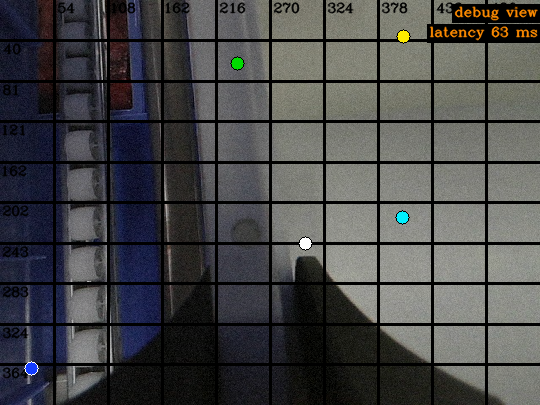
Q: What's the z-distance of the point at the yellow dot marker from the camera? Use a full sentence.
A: The camera sees the point at the yellow dot marker at a depth of 241 millimeters.
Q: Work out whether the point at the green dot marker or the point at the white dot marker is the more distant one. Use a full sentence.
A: Between the point at the green dot marker and the point at the white dot marker, the greater distance from the camera belongs to the point at the white dot marker.
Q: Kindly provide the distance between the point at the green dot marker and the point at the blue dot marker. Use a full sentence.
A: The distance from the point at the green dot marker to the point at the blue dot marker is 340 millimeters.
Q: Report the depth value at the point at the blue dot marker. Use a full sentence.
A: From where the picture was taken, the point at the blue dot marker is about 335 millimeters away.
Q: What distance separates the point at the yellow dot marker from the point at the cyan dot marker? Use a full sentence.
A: A string stretched from the point at the yellow dot marker to the point at the cyan dot marker would measure 139 millimeters.
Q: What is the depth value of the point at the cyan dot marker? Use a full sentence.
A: The estimated depth of the point at the cyan dot marker from the camera is 321 millimeters.
